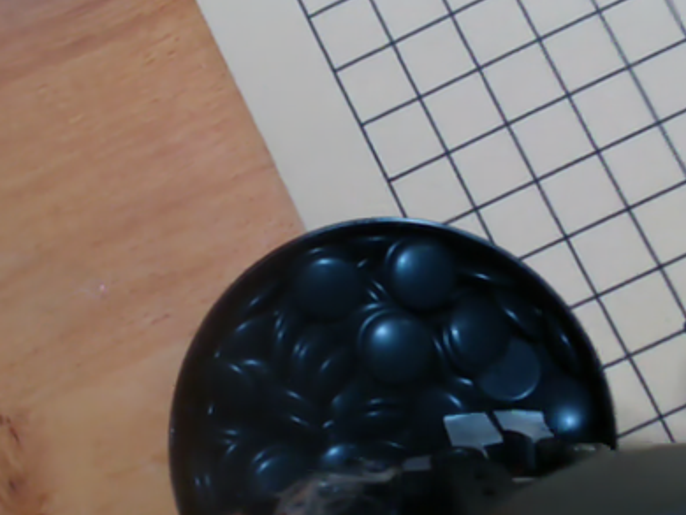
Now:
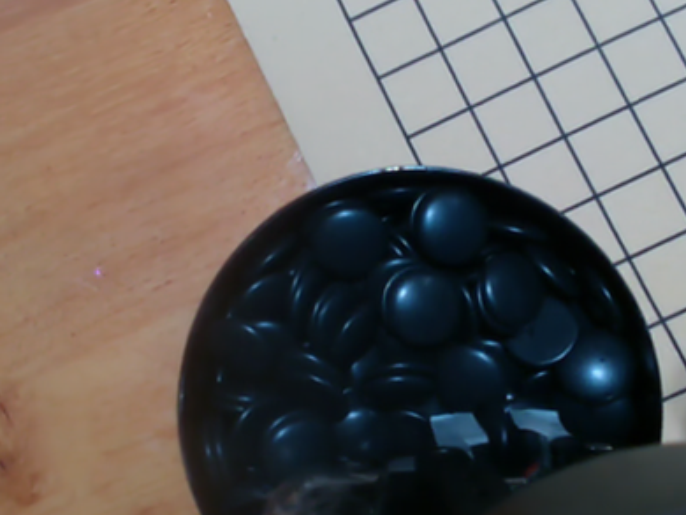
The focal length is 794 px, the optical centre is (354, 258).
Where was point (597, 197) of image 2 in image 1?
[567, 238]
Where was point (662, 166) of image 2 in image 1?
[628, 209]
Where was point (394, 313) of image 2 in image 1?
[369, 353]
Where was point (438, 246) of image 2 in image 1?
[410, 292]
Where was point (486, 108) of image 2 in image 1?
[462, 153]
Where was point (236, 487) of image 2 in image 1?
[222, 513]
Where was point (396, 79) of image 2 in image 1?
[378, 126]
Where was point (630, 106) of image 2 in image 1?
[598, 152]
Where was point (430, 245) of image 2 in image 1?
[402, 290]
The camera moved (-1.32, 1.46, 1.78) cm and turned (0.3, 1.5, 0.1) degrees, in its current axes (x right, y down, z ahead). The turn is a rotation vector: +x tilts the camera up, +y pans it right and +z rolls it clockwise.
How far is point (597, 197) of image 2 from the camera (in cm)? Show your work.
Match in image 1: (567, 238)
Lens distortion: small
With the camera's turn undone = (567, 238) rotated by (-0.3, -1.5, -0.1) degrees = (545, 242)
Shift in x = 545 - 597 = -52 px
Pixels from centre = 545 - 354 = 191 px
Depth = (focal length * move right - pixels from centre * move ahead) / shift = (794 * (-1.32) - 191 * 1.78) / (-52) = (-1048.08 - 339.98) / (-52) = -1388.06 / (-52) = 26.7 cm
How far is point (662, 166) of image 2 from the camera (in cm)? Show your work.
Match in image 1: (628, 209)
Lens distortion: small
With the camera's turn undone = (628, 209) rotated by (-0.3, -1.5, -0.1) degrees = (605, 213)
Shift in x = 605 - 662 = -57 px
Pixels from centre = 605 - 354 = 251 px
Depth = (focal length * move right - pixels from centre * move ahead) / shift = (794 * (-1.32) - 251 * 1.78) / (-57) = (-1048.08 - 446.78) / (-57) = -1494.86 / (-57) = 26.2 cm
